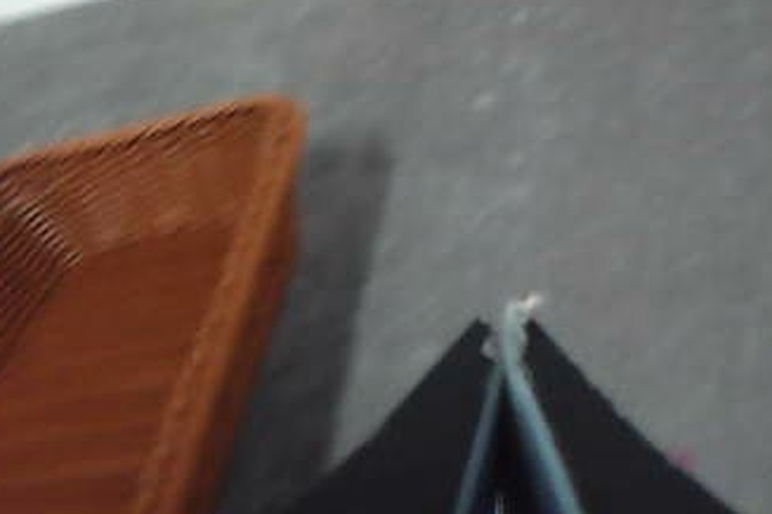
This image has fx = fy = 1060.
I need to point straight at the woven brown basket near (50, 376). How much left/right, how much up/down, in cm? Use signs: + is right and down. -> -21.8, 21.4
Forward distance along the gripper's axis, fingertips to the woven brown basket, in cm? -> 31.2
